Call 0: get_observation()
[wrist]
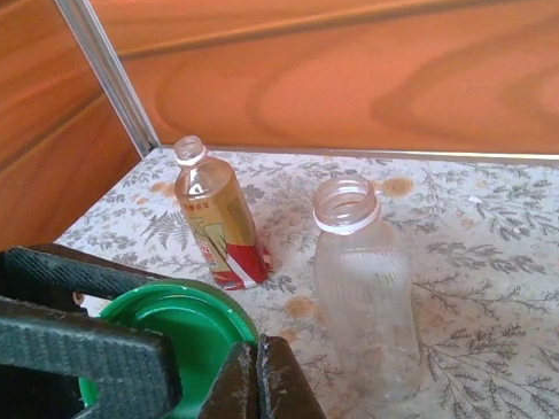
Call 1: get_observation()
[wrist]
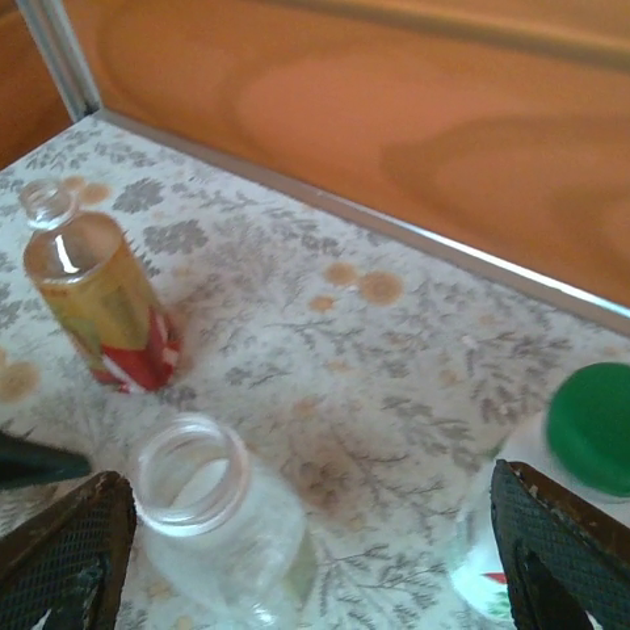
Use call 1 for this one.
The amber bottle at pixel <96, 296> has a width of 2.6 in.
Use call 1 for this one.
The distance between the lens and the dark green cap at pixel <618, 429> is 6.1 in.
